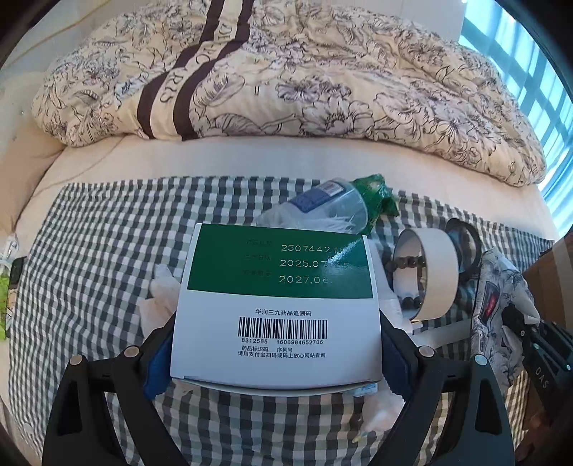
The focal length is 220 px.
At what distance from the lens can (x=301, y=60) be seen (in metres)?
0.36

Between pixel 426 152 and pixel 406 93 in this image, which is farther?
pixel 426 152

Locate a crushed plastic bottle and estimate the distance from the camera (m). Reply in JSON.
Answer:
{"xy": [322, 208], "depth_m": 0.172}

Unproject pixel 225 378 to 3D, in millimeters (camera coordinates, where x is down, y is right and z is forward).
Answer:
(51, -20, 73)

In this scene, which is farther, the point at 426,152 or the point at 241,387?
the point at 426,152

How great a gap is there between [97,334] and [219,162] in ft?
0.89

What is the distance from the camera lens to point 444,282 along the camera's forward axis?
0.12 m

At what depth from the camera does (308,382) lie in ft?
0.24

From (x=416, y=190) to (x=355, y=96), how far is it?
0.16m

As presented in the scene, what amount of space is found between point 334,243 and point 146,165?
33.4 cm

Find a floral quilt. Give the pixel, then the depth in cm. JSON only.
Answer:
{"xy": [287, 72], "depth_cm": 30.2}

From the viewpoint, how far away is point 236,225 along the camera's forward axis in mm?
108

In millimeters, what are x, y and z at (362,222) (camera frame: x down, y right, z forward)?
(-21, 77, 190)

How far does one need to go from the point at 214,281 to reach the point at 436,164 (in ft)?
1.27

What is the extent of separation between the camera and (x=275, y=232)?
10.7 cm

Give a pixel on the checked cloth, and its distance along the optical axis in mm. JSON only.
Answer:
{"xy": [90, 251], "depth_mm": 214}

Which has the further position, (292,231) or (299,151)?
(299,151)

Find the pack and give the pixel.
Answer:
(498, 287)

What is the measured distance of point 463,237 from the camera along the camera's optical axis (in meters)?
0.18

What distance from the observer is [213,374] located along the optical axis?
7.3 centimetres

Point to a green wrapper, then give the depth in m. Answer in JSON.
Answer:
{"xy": [376, 194], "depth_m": 0.204}

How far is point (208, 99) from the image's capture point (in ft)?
0.92
